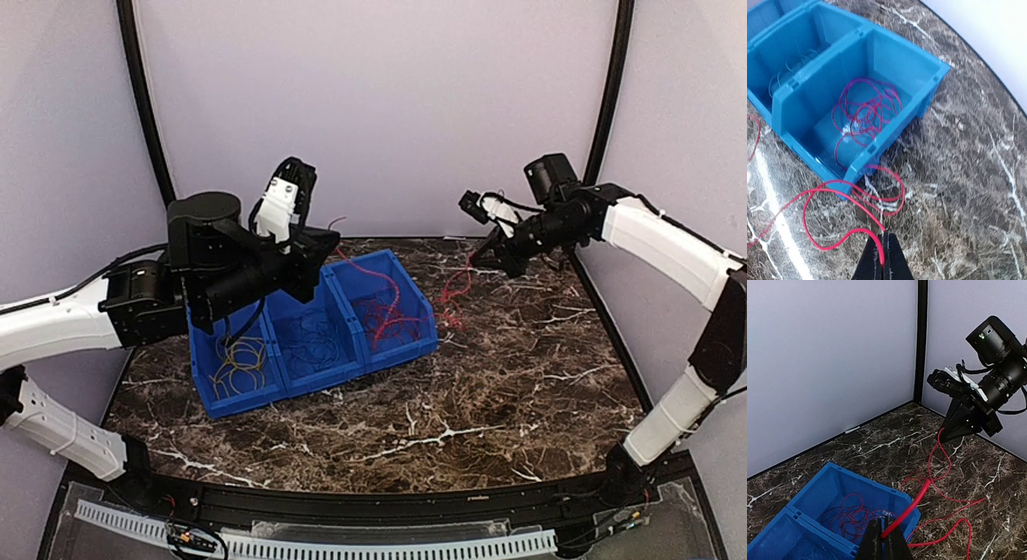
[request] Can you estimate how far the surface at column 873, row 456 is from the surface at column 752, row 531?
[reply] ~428 mm
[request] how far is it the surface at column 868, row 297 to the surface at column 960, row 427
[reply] ~521 mm
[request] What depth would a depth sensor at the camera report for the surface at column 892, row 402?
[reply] ~885 mm
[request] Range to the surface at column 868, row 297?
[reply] ~579 mm
